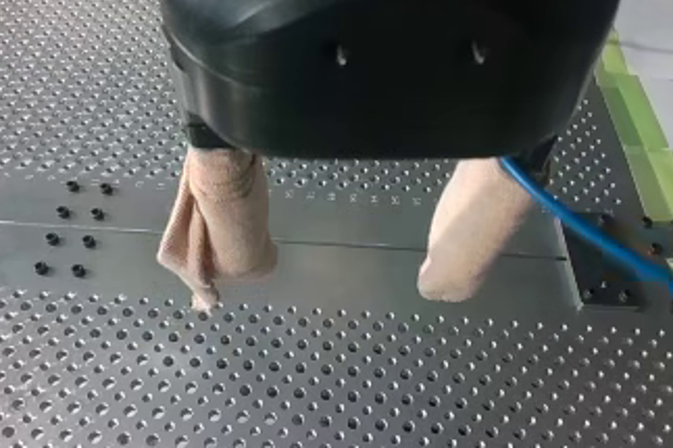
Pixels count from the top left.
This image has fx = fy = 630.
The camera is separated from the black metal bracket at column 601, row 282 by 0.55m.
